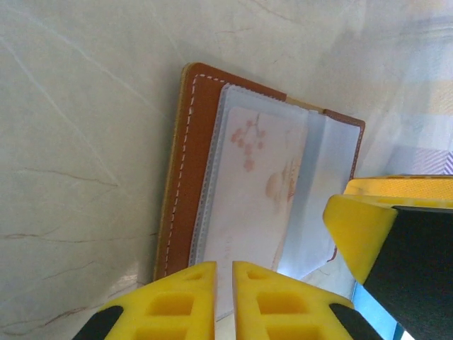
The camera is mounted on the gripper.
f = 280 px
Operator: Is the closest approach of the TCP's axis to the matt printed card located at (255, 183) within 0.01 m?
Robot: no
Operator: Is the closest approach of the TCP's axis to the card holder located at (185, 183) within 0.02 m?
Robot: no
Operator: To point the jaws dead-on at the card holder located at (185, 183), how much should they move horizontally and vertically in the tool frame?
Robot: Move 1.3 cm left and 2.8 cm up.
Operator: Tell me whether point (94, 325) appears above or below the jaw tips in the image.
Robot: Point (94, 325) appears below the jaw tips in the image.
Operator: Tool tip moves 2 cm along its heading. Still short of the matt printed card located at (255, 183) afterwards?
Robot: yes
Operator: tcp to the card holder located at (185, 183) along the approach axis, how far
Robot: 1.3 cm or so.
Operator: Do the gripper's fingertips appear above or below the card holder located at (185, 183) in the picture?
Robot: The gripper's fingertips appear below the card holder located at (185, 183) in the picture.
